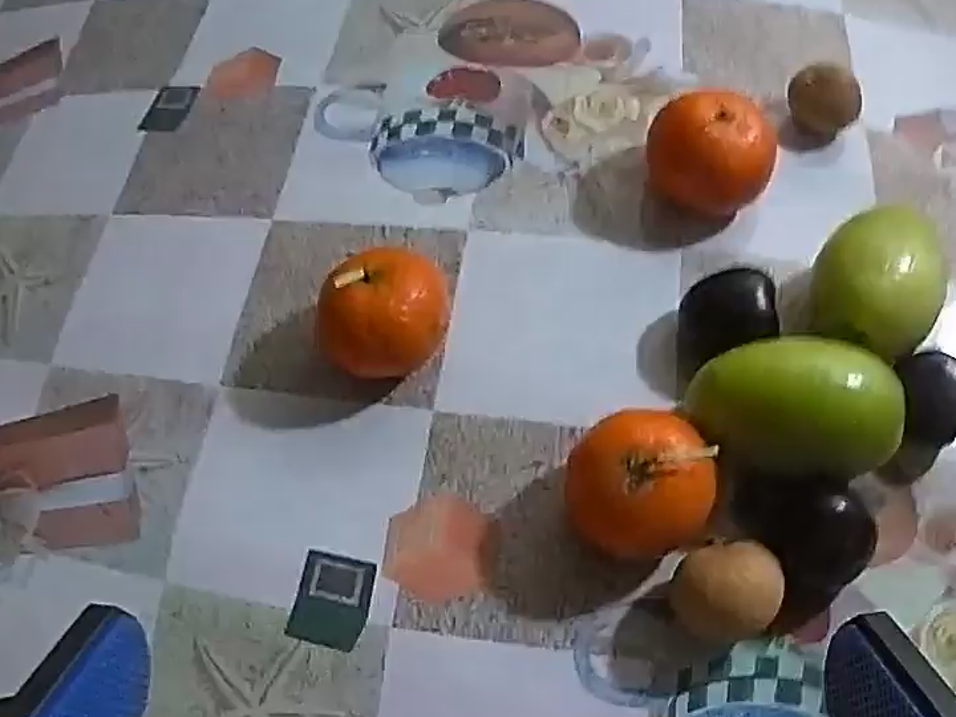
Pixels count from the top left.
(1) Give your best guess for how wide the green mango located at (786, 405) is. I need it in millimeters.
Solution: ~34mm
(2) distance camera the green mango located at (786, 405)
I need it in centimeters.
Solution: ~18.6cm
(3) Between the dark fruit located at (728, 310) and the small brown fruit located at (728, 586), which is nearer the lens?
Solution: the small brown fruit
